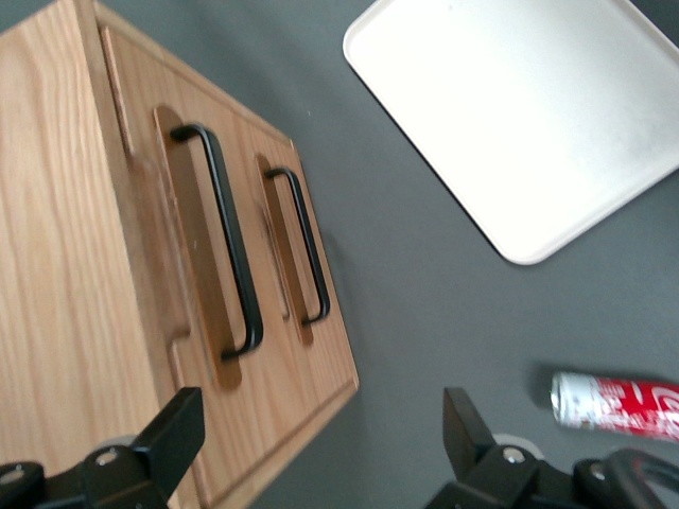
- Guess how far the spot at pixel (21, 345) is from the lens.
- Looks like 0.258 m.
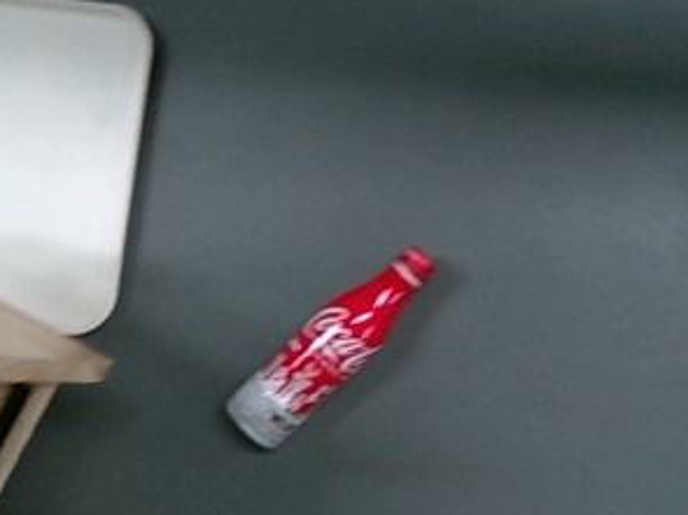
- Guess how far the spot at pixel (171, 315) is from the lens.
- Looks like 0.749 m.
